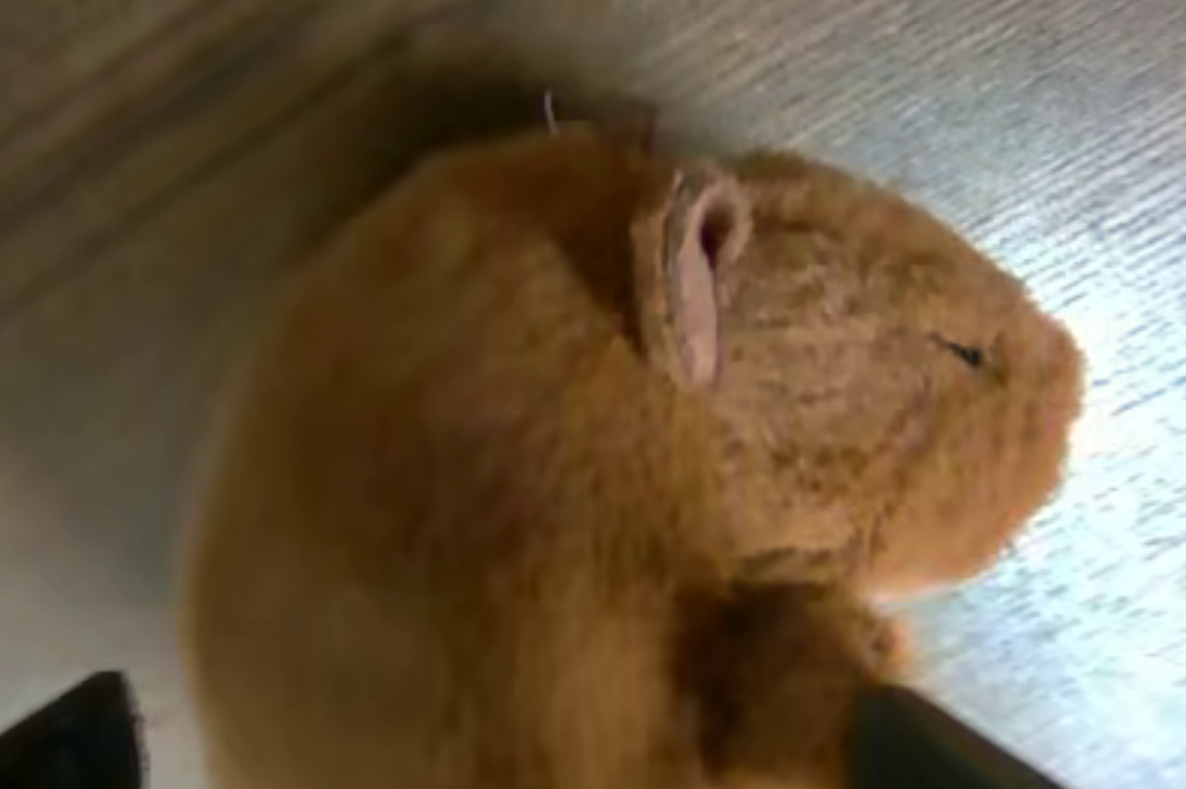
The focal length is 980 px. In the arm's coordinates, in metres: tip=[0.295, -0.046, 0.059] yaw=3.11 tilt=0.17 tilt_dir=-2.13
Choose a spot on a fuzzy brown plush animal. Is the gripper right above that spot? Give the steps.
Fuzzy brown plush animal: at (546, 495)
Spot straight below the gripper: (503, 722)
Error right in the picture ≈ 0.005 m
Error up in the picture ≈ 0.020 m
Picture right, in the arm's axes = (cos(yaw), sin(yaw)) = (cos(3.11), sin(3.11)) = (-1.000, 0.032)
Picture up, in the arm's axes = (-sin(yaw), cos(yaw)) = (-0.032, -1.000)
Move = error right · picture right + error up · picture up = 0.005 · (-1.000, 0.032) + 0.020 · (-0.032, -1.000) = (-0.006, -0.020) m
New position = tip + move = (0.295, -0.046) + (-0.006, -0.020) = (0.289, -0.066) m
Distance to move = √((-0.006)² + (-0.020)²) = 0.021 m
Lined up (within 0.02 m)? 0.021 ≥ 0.02, so no
